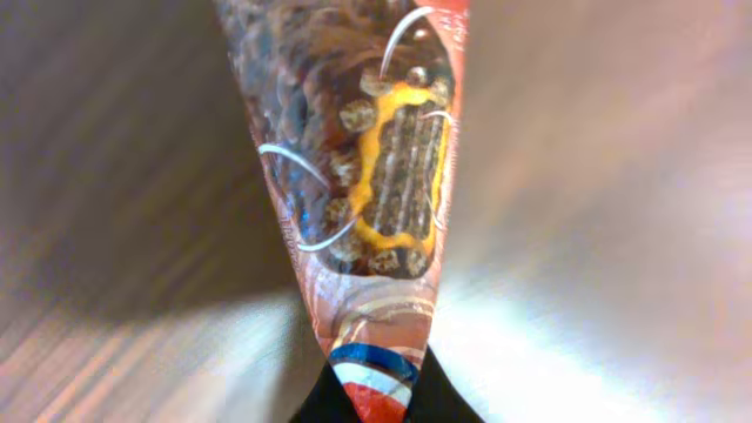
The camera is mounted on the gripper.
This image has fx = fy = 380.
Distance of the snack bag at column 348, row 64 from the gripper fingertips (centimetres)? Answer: 6.7 centimetres
